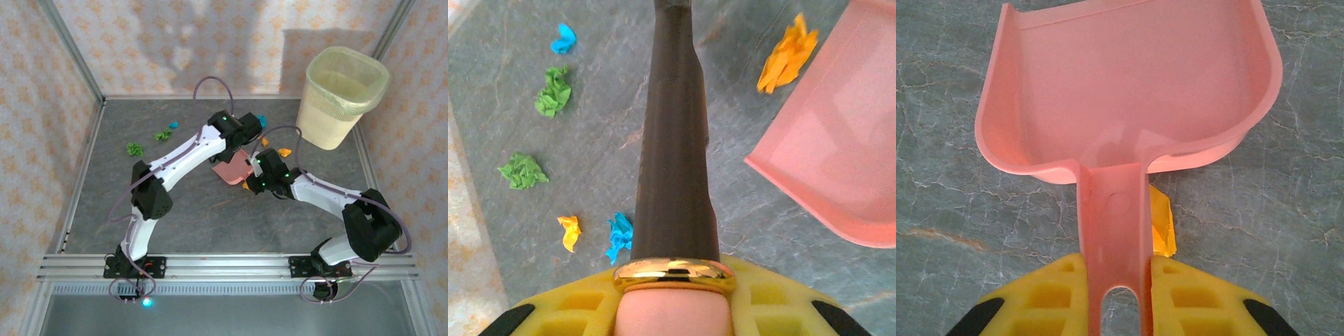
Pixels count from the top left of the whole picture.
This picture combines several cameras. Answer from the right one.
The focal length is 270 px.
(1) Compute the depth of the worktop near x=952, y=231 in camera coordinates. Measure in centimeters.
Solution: 16.6 cm
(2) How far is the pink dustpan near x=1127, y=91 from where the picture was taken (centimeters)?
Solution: 15.1 cm
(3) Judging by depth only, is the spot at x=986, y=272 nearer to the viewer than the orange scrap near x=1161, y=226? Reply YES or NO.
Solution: NO
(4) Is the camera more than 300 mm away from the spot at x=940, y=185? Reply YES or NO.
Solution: NO
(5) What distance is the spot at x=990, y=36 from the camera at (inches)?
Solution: 7.3 in
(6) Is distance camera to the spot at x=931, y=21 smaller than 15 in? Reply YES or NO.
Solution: YES
